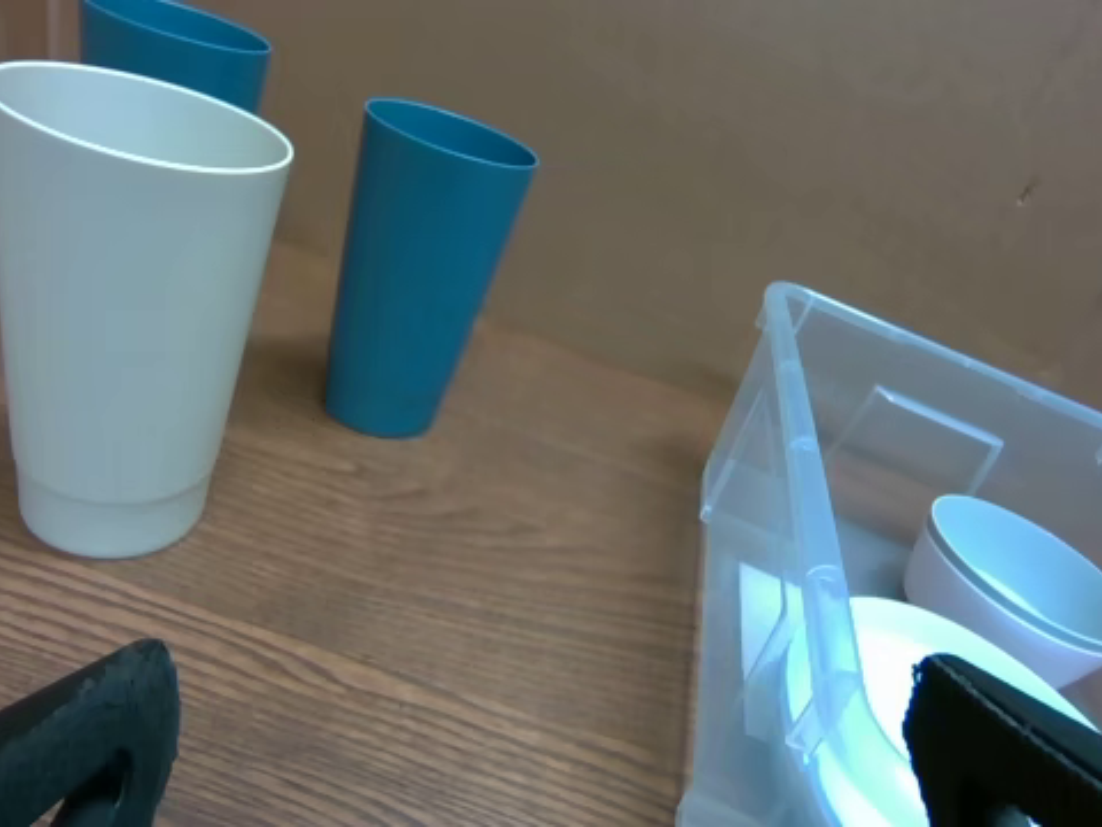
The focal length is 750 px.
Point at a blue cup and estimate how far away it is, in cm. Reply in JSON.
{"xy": [441, 182], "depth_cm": 34.0}
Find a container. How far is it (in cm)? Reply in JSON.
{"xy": [875, 423], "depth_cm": 49.0}
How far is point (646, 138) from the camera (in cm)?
53.9
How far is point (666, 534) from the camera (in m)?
0.44
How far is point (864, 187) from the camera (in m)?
0.54
